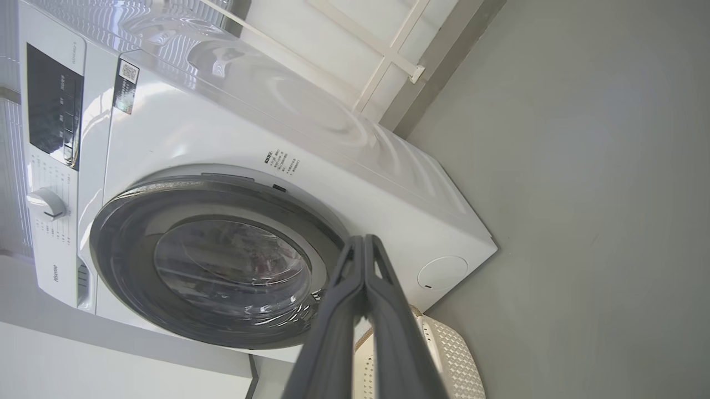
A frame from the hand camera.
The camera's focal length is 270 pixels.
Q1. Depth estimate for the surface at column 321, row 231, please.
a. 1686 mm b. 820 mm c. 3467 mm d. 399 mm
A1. d. 399 mm

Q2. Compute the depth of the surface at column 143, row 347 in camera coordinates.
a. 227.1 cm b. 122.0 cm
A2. b. 122.0 cm

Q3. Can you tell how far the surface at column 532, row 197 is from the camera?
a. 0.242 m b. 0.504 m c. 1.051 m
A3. b. 0.504 m

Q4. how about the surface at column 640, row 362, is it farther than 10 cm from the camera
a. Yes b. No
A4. a. Yes

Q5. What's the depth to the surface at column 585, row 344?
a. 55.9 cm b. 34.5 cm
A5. b. 34.5 cm

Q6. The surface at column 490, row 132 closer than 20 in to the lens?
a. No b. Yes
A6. a. No

